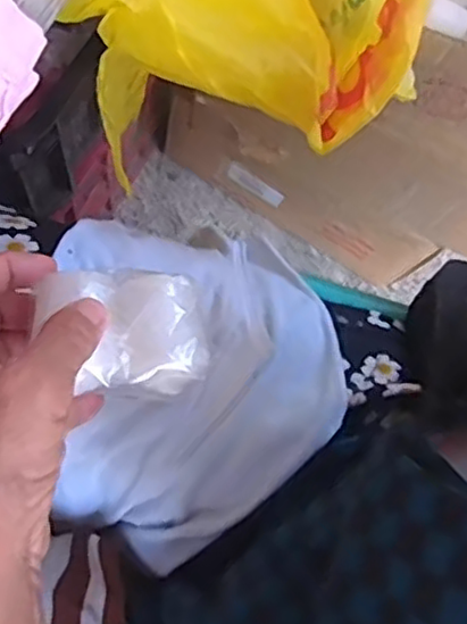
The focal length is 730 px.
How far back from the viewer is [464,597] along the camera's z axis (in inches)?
8.93

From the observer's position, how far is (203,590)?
0.395m

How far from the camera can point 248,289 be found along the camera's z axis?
429 millimetres

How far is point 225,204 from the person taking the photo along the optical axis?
3.407 ft

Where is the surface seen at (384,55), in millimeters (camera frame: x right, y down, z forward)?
(88, -149, 415)

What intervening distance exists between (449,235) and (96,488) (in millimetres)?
504

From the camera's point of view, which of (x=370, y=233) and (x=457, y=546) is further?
(x=370, y=233)

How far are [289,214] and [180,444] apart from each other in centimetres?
61.7

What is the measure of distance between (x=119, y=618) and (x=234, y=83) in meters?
0.293

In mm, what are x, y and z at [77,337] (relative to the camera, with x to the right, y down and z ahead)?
(-58, 9, 273)

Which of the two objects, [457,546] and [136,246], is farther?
[136,246]

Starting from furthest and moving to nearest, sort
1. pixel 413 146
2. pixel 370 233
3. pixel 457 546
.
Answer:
pixel 370 233, pixel 413 146, pixel 457 546

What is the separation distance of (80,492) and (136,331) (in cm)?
17.4

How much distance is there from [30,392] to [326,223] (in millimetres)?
734

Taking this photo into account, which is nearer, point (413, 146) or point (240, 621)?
point (240, 621)

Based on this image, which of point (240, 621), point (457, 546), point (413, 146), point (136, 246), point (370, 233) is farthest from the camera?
point (370, 233)

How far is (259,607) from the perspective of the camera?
356 millimetres

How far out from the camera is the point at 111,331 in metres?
0.301

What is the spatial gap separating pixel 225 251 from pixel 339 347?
100mm

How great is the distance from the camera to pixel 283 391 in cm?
40.5

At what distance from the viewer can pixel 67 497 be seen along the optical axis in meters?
0.439

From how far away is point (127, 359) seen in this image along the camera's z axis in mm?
298

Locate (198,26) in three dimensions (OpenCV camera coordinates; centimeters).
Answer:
(-1.7, -14.5, 35.3)
